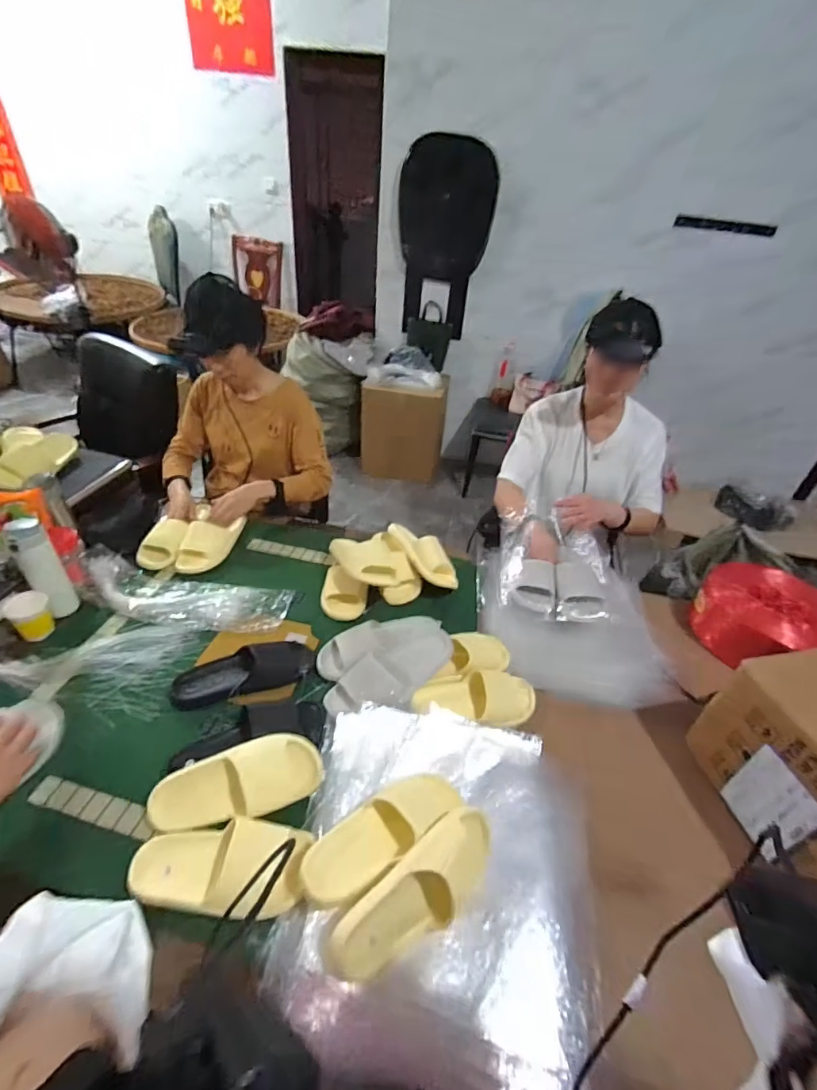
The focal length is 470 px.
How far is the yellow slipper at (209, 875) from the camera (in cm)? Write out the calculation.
Edge pixels: (129, 865), (300, 896)
Actual size parallel to the image plane ≈ 24.2 cm
Size in the image = √((300 − 129)² + (896 − 865)²) = 174 px
Depth = focal length × actual size / size in the image = 470 × 24.2 / 174 = 65.4 cm
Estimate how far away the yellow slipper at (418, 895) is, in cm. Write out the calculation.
Edge pixels: (333, 975), (487, 824)
Actual size parallel to the image plane ≈ 28.2 cm
Size in the image = √((487 − 333)² + (975 − 824)²) = 216 px
Depth = focal length × actual size / size in the image = 470 × 28.2 / 216 = 61.4 cm
